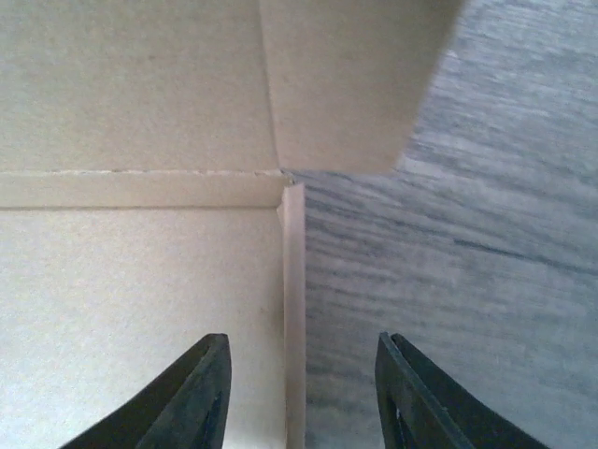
Give the depth of the spot at (139, 388) relative to the camera.
A) 25.0 cm B) 12.2 cm
Answer: B)
Estimate depth: the spot at (587, 295).
A) 8.4 cm B) 12.3 cm
Answer: B)
Find the depth of the spot at (362, 343).
A) 44.1 cm B) 12.2 cm C) 23.2 cm
Answer: B)
Assess if the spot at (181, 404) is at a larger distance from the camera than the spot at (436, 237).
A) Yes B) No
Answer: B)
What distance is the spot at (374, 430) from the camera at?
A) 24.6 cm B) 11.8 cm
Answer: B)
camera to the spot at (563, 128) distance pls
A) 6.4 cm B) 56.9 cm C) 27.4 cm D) 13.2 cm
Answer: D)
